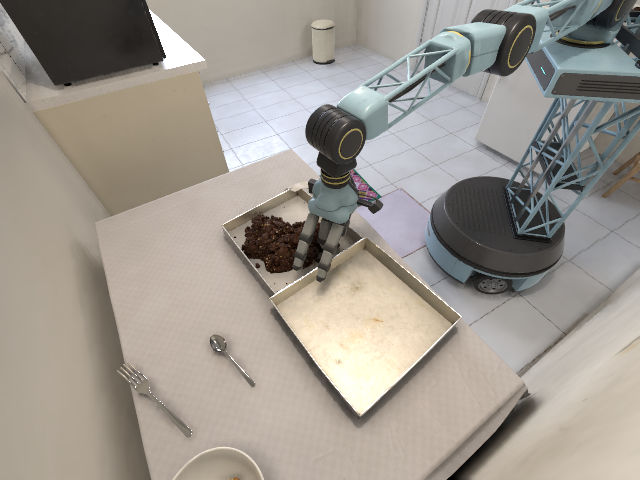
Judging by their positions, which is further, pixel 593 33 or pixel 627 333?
pixel 593 33

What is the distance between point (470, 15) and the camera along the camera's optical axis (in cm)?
262.5

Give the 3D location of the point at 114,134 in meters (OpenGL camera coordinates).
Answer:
(-0.814, 0.418, -1.230)

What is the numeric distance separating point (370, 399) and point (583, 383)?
12.73 inches

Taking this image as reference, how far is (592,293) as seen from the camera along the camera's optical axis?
5.011 ft

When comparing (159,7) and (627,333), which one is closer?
(627,333)

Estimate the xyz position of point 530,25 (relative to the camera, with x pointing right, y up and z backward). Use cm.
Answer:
(43.1, 44.0, -63.7)

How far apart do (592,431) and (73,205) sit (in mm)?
1294

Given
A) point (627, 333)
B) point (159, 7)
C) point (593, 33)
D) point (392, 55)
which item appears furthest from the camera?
point (392, 55)

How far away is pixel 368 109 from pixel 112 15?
1.077m

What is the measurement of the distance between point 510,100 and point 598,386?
2.156m

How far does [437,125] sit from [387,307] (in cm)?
235.6

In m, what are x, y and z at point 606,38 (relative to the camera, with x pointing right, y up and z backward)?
(0.826, 0.581, -0.895)

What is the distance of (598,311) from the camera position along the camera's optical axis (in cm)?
124.1

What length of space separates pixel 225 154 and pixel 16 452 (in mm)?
2263

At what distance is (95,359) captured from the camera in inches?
25.58

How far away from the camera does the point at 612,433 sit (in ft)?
0.833

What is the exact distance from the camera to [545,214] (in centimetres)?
146.9

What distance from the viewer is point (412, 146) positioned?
2399mm

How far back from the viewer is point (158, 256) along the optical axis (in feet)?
2.607

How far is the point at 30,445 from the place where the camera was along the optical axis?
38.8 centimetres

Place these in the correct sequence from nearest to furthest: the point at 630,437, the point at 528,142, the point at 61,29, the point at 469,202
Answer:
1. the point at 630,437
2. the point at 61,29
3. the point at 469,202
4. the point at 528,142

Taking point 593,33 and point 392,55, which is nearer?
point 593,33
